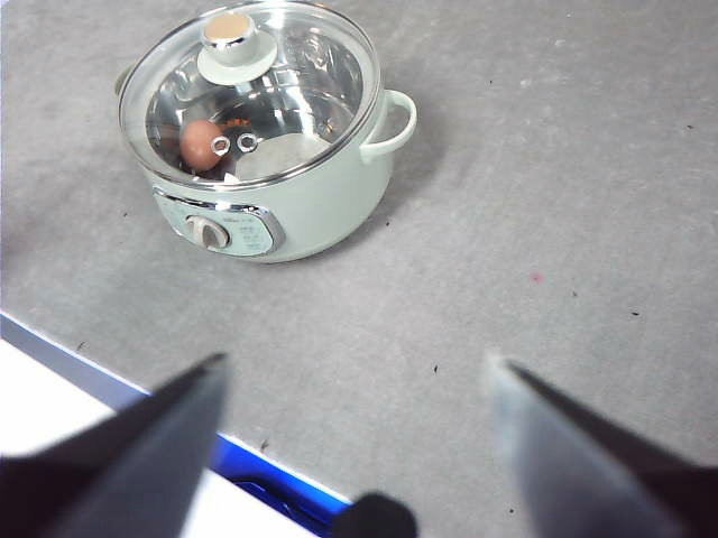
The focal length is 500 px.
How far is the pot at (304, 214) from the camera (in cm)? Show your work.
Actual span ≈ 23.9 cm
Edges: (156, 202), (377, 55)
Apparent span = sqrt((377 - 156)^2 + (202 - 55)^2) = 265 px
Depth = focal length * actual span / apparent span = 500 * 23.9 / 265 = 45.1 cm
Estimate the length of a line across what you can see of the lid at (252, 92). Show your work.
Actual span ≈ 23.4 cm
Edges: (131, 148), (368, 40)
Apparent span = sqrt((368 - 131)^2 + (148 - 40)^2) = 260 px
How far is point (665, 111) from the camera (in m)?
0.558
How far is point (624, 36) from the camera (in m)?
0.622
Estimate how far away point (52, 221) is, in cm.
57.6
